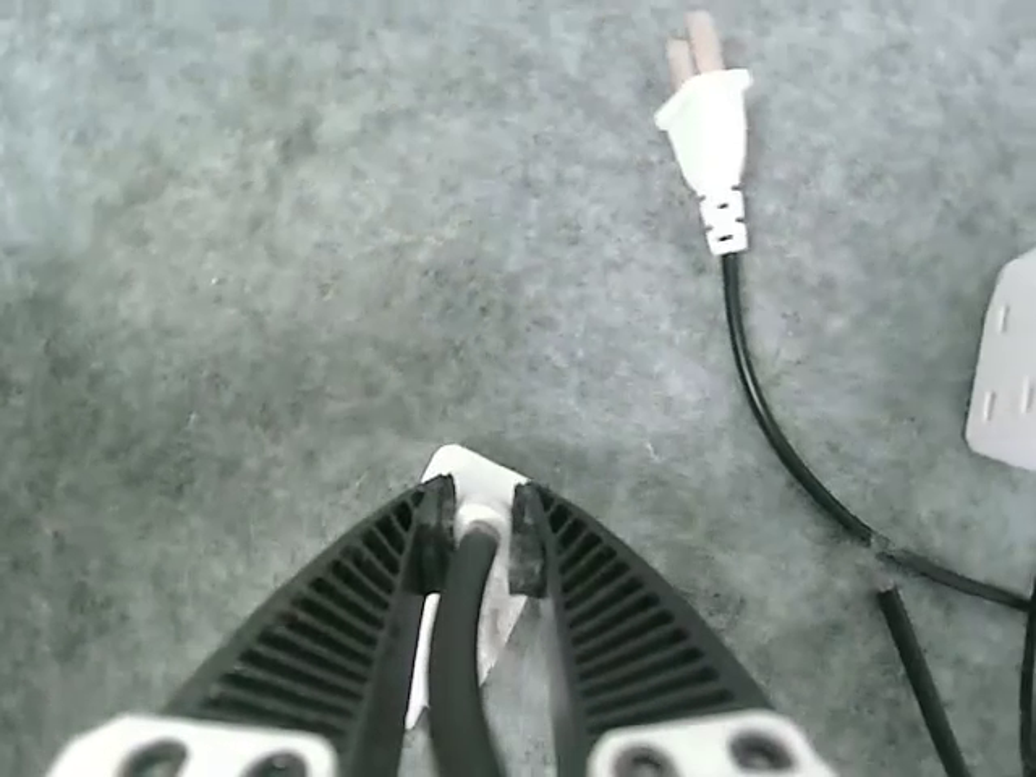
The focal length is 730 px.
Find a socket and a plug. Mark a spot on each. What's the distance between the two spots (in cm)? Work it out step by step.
Socket: pixel (1007, 365), depth ≈ 15.7 cm
Plug: pixel (708, 143), depth ≈ 16.6 cm
Gap in the image plane ≈ 7.9 cm
Depth gap = 16.6 - 15.7 = 0.9 cm
Total distance = sqrt(gap in the image plane^2 + depth gap^2) = sqrt(7.9^2 + 0.9^2) = 8.0 cm
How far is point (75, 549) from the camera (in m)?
0.166
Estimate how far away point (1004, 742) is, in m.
0.163
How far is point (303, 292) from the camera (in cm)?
17.3
